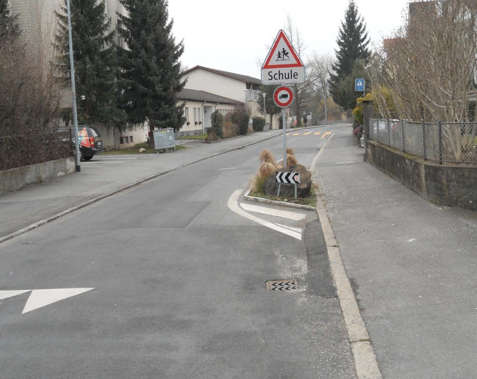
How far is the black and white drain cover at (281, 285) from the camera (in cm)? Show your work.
Endpoints: (265, 285), (297, 285)
True size ≈ 36.9 cm
Size in the image = 297 - 265 = 32 px
Focal length ≈ 550 px
Distance = focal length * true size / size in the image = 550 * 36.9 / 32 = 634.2 cm
